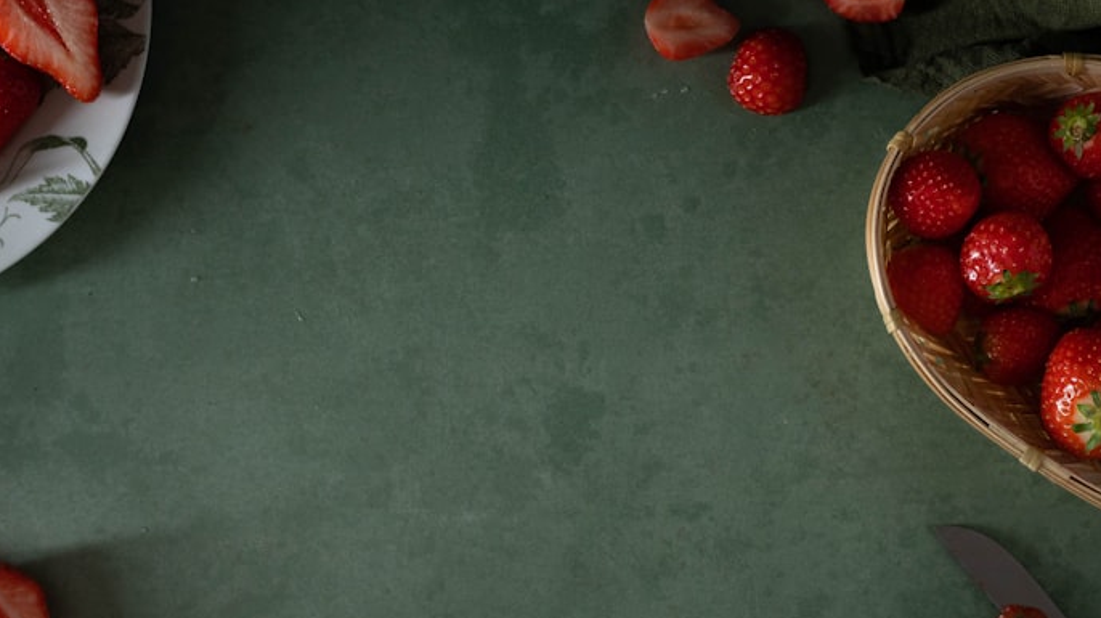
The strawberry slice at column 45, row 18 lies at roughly 53 cm from the camera.
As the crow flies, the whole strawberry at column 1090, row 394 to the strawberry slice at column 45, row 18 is 39 cm.
